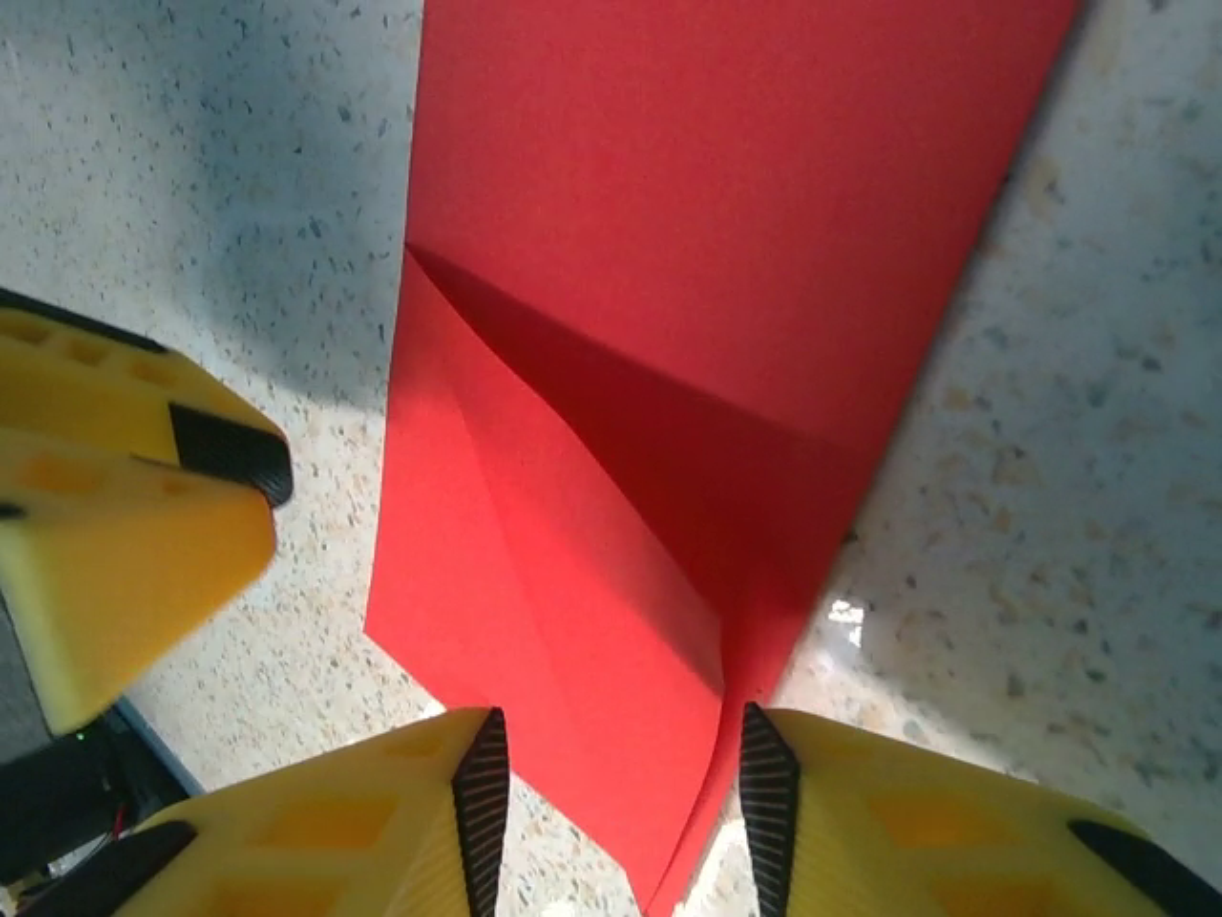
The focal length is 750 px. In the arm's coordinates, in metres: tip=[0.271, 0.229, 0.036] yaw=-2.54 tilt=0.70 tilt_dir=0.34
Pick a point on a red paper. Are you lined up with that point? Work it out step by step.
Red paper: pixel (694, 218)
Where the gripper would land if it went straight down: (742, 650)
Offset right in the image ≈ -0.010 m
Offset up in the image ≈ 0.063 m
Image right, in the arm's axes = (cos(yaw), sin(yaw)) = (cos(-2.54), sin(-2.54)) = (-0.824, -0.566)
Image up, in the arm's axes = (-sin(yaw), cos(yaw)) = (0.566, -0.824)
Move = offset right × image right + offset up × image up = -0.010 × (-0.824, -0.566) + 0.063 × (0.566, -0.824) = (0.044, -0.046) m
New position = tip + move = (0.271, 0.229) + (0.044, -0.046) = (0.315, 0.183) m
Length of the move = √(0.044² + (-0.046)²) = 0.064 m
Lined up (within 0.02 m)? 0.064 ≥ 0.02, so no
